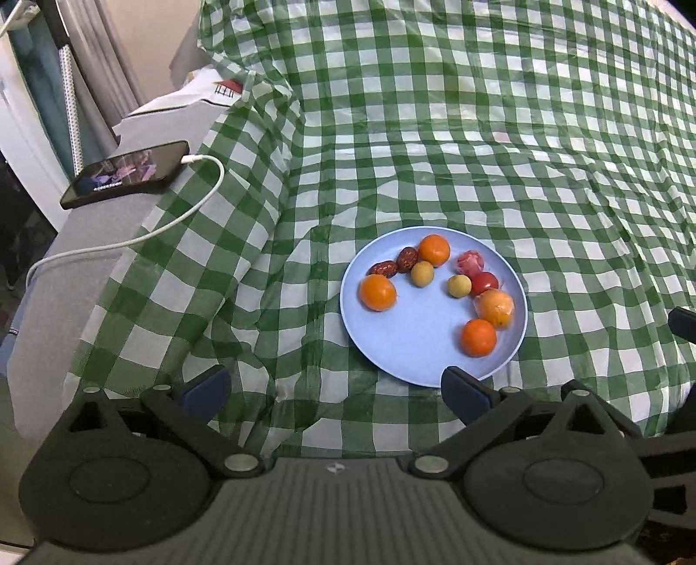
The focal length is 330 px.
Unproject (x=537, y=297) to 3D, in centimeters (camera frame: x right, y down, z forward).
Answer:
(23.0, 0.9, 32.3)

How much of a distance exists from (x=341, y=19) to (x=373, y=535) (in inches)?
26.48

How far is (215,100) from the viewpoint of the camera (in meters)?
0.389

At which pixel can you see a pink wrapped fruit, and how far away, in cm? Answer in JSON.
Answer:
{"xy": [471, 263], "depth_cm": 33.4}

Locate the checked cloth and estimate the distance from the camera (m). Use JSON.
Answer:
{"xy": [479, 131], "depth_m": 0.526}

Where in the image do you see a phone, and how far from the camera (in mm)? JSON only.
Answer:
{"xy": [126, 174], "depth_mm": 270}

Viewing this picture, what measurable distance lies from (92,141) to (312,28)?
22.75 inches

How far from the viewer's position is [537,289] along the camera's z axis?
329 millimetres

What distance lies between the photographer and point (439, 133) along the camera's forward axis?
53.6 centimetres

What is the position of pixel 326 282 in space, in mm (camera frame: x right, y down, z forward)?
(-13, -9, 364)

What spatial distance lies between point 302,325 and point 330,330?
38mm

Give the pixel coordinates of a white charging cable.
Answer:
(149,236)

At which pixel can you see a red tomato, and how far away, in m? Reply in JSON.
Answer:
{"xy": [484, 284], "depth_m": 0.321}

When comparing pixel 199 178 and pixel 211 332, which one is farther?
pixel 199 178

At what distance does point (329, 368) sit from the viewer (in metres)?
0.292

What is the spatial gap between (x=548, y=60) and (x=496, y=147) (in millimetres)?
274

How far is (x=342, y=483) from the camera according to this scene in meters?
0.054

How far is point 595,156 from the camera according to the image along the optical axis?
458 mm

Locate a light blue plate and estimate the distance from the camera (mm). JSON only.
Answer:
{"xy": [418, 339], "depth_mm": 312}

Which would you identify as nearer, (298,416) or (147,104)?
(298,416)

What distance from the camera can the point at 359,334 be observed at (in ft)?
1.017

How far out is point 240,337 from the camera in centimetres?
31.1

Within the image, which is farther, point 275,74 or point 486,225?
point 275,74
